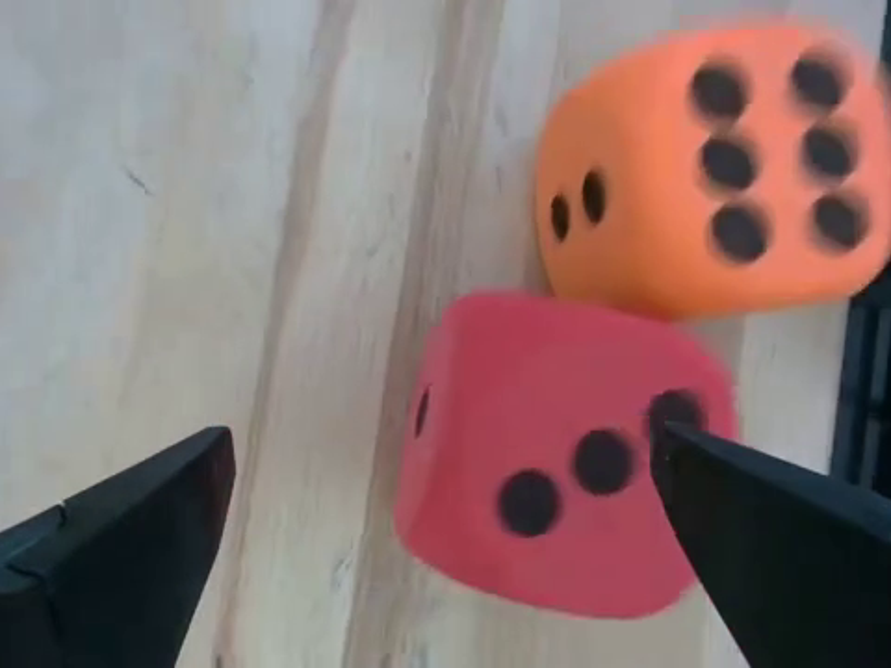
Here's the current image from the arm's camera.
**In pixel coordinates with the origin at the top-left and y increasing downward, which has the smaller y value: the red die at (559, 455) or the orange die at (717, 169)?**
the orange die

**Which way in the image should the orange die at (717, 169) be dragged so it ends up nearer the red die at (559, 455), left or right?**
left

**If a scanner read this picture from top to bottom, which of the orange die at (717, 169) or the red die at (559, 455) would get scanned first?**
the orange die

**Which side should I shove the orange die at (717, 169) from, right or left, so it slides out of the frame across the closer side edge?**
left

